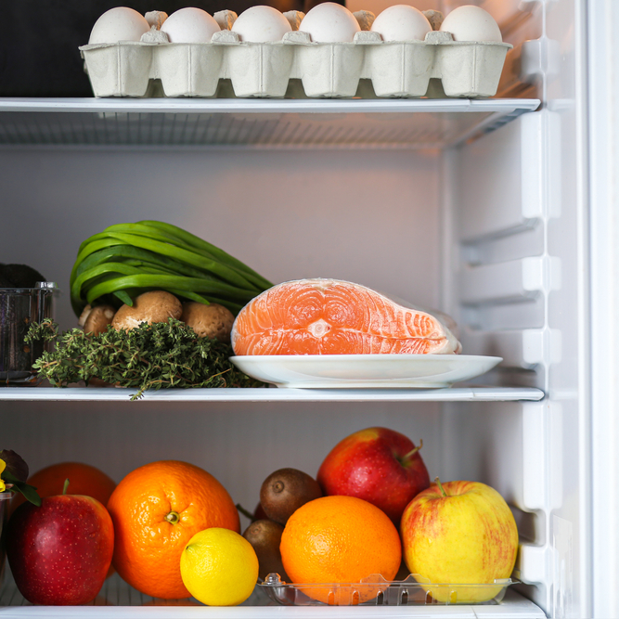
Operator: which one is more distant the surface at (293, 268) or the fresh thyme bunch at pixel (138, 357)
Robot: When the surface at (293, 268) and the fresh thyme bunch at pixel (138, 357) are compared by camera distance, the farther is the surface at (293, 268).
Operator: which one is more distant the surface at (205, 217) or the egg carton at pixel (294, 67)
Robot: When the surface at (205, 217) and the egg carton at pixel (294, 67) are compared by camera distance, the farther is the surface at (205, 217).
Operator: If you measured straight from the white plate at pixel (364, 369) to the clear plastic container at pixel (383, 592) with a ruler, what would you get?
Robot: The vector from the white plate at pixel (364, 369) to the clear plastic container at pixel (383, 592) has a length of 15.7 cm.
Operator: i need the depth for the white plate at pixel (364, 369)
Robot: From where the picture was taken, the white plate at pixel (364, 369) is about 64.6 cm away.
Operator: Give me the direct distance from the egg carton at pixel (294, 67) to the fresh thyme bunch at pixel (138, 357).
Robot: Going straight from the egg carton at pixel (294, 67) to the fresh thyme bunch at pixel (138, 357) covers 22.8 cm.
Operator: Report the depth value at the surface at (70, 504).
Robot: The camera sees the surface at (70, 504) at a depth of 66.9 cm.
